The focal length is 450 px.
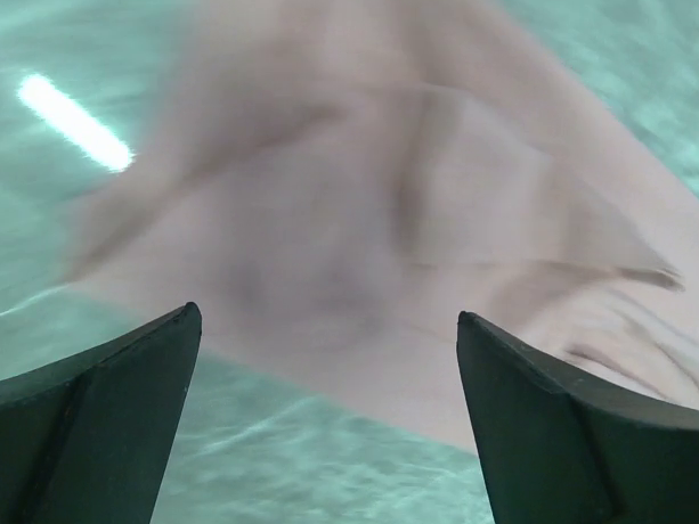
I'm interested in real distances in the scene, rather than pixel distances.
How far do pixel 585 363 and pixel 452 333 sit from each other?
0.384 feet

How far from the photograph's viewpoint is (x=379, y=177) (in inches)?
8.67

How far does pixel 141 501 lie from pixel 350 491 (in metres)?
0.24

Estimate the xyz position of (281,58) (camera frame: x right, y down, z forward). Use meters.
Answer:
(-0.030, -0.088, 0.193)

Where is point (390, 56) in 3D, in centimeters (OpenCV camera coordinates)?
(1.9, -9.4, 20.3)

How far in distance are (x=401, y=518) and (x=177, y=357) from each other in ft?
0.97

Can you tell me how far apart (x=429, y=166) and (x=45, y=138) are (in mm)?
174

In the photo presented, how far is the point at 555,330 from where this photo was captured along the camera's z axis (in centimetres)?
29.6

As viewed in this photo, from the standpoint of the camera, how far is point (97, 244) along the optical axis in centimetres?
20.9

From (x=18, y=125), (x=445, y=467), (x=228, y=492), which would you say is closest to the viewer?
(x=18, y=125)

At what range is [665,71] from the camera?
0.24 m

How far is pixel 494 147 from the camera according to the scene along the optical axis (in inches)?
9.14

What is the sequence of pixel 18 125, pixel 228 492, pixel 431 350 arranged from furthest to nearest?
pixel 228 492, pixel 431 350, pixel 18 125

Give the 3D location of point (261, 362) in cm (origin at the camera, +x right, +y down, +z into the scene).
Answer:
(-5.1, 5.9, 25.8)

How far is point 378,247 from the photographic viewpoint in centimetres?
23.9

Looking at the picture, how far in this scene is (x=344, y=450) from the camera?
303mm

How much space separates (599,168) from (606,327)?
11.5 cm

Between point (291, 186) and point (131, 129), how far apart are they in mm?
74

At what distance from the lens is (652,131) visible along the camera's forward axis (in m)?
0.26

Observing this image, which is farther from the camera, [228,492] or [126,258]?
[228,492]

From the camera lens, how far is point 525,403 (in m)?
0.09

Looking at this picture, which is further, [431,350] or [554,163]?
[431,350]

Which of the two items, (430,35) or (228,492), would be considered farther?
(228,492)
